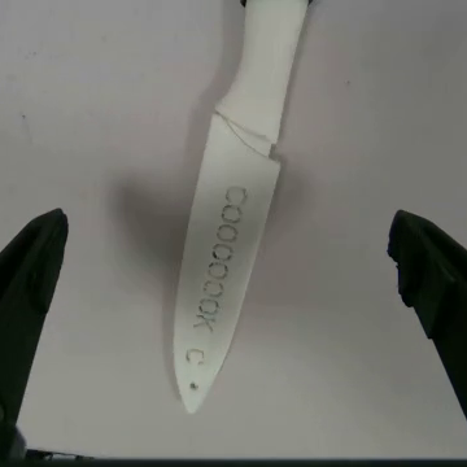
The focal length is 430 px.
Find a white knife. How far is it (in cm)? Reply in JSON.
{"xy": [239, 169], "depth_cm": 15.2}
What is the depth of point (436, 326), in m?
0.10
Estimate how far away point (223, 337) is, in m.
0.17
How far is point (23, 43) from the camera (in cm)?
14.8
